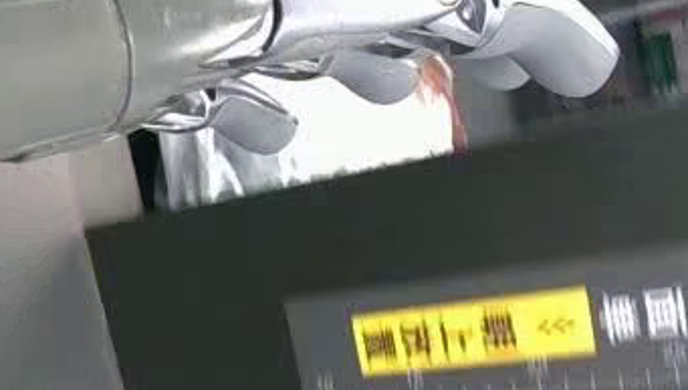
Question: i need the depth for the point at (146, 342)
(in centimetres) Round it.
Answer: 35 centimetres

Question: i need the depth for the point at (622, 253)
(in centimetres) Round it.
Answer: 27 centimetres

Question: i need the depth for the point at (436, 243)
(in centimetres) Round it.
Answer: 30 centimetres

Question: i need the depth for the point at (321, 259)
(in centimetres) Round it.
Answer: 32 centimetres

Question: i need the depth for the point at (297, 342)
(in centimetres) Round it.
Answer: 32 centimetres

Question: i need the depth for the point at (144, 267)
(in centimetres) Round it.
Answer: 35 centimetres

